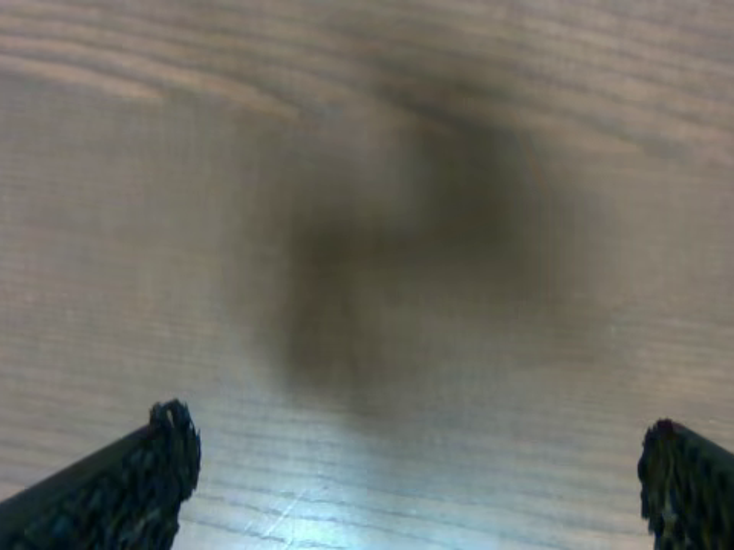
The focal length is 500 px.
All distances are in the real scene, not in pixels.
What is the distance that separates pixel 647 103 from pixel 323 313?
182 mm

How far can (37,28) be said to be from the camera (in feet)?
0.798

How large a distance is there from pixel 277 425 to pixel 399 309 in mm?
69

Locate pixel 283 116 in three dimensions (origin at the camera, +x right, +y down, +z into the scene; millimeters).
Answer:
(-37, -72, 231)

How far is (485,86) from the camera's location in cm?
22.9

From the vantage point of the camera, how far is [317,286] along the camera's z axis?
21.6 centimetres

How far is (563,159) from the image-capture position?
0.221m

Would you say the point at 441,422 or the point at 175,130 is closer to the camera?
the point at 441,422

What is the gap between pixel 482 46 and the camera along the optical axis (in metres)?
0.233

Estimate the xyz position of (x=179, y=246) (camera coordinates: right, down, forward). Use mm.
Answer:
(-79, -12, 222)

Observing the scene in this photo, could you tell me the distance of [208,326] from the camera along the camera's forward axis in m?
0.216

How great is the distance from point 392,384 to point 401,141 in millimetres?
108

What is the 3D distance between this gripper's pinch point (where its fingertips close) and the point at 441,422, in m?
0.115

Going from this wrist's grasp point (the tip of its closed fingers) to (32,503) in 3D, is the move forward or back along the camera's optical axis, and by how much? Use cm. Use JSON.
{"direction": "back", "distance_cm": 2.6}

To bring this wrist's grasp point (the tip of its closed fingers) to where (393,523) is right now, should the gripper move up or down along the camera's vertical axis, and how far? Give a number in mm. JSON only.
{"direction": "down", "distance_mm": 66}

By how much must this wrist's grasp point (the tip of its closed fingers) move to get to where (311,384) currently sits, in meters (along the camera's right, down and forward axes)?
(-0.032, 0.012, 0.115)

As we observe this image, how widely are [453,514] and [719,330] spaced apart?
14.1 cm

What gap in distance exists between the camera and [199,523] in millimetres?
202

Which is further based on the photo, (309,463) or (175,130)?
(175,130)

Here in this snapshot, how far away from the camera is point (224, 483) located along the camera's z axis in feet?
0.671

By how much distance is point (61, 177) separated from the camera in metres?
0.230

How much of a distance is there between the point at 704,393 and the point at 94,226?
0.897 feet

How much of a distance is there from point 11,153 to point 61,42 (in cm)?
5.7

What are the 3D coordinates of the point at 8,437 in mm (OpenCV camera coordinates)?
(-141, 65, 212)
